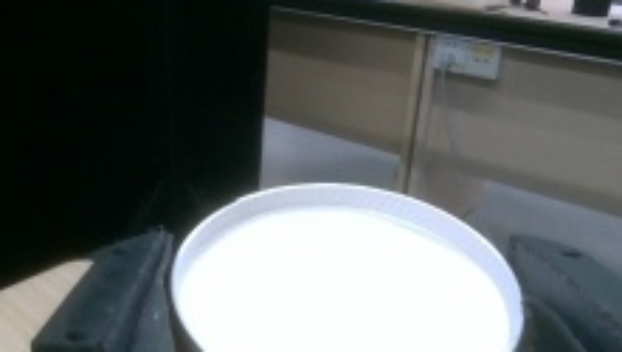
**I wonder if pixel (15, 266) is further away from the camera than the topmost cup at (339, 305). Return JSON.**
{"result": true}

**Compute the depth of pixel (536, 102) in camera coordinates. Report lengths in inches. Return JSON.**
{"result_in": 59.7}

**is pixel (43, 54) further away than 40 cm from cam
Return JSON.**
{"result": true}

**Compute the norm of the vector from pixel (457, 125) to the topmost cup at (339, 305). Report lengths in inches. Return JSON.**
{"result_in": 64.2}

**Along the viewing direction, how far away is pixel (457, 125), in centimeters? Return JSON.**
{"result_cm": 166.4}

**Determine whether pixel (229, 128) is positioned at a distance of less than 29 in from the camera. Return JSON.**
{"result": false}

